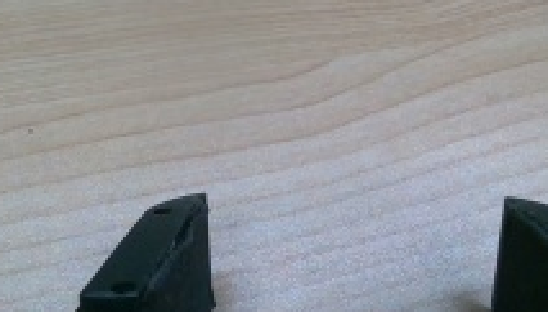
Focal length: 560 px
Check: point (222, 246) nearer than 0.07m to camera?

No

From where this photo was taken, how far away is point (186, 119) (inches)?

In this image, the depth of point (186, 119) is roughly 5.3in.

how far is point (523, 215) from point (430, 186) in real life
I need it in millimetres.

Between point (430, 186) and point (523, 215), the distance is 39mm.

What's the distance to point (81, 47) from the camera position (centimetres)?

The z-distance from the camera to point (81, 47) is 15.0cm.

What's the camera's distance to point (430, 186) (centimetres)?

Looking through the camera, point (430, 186) is about 12.4cm away.

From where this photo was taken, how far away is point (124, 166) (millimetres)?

The depth of point (124, 166) is 128mm.

